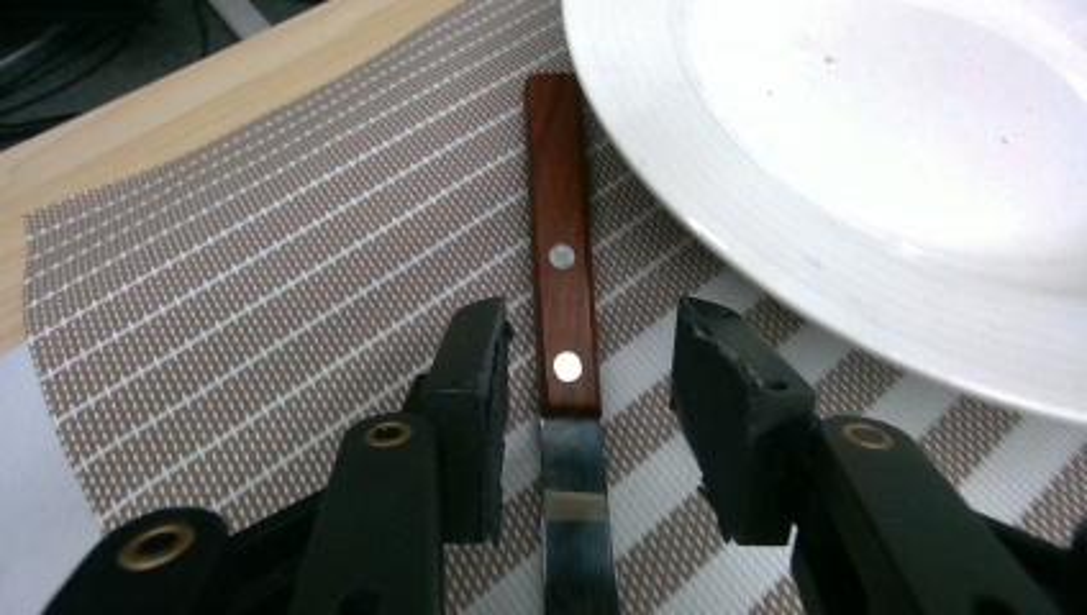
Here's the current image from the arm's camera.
- For a two-finger grasp, how wide is the knife handle? Give it in m. Reply in plain English.
- The physical width of the knife handle comes out to 0.013 m.
- Tell me which of the white plate and the knife handle is more distant from the lens. Reply in plain English.
- Comparing how far the white plate and the knife handle are from the camera, the farther is the white plate.
